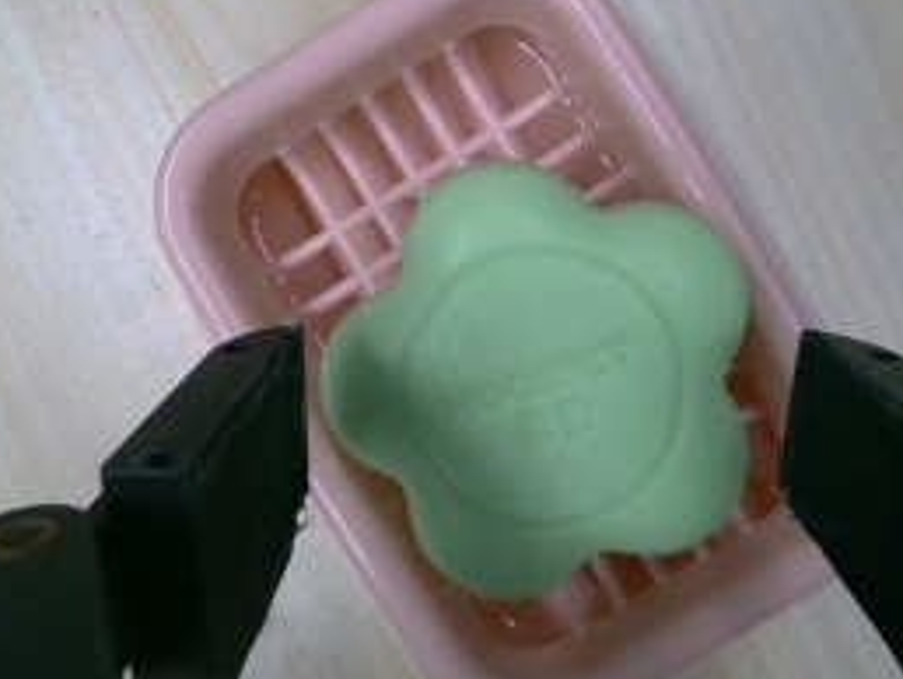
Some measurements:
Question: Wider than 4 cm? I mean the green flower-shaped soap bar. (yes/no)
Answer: Yes.

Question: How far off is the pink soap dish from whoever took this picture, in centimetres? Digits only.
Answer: 14.5

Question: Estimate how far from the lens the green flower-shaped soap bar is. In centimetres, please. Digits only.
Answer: 10.5

